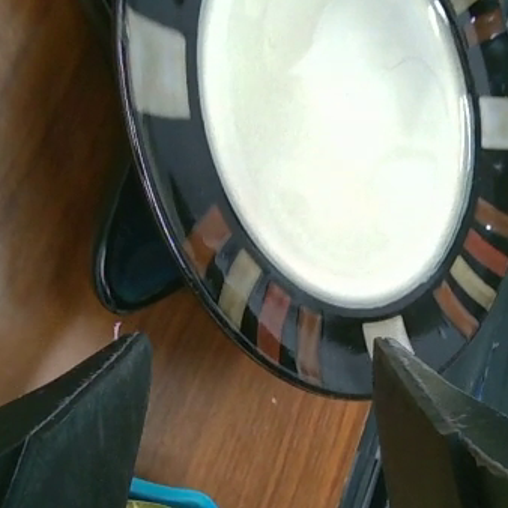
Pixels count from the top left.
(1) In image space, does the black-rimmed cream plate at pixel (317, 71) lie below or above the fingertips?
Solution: Above
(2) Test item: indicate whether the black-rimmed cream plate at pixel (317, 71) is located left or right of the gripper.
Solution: Right
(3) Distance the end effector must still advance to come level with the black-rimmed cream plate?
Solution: 11.7 cm
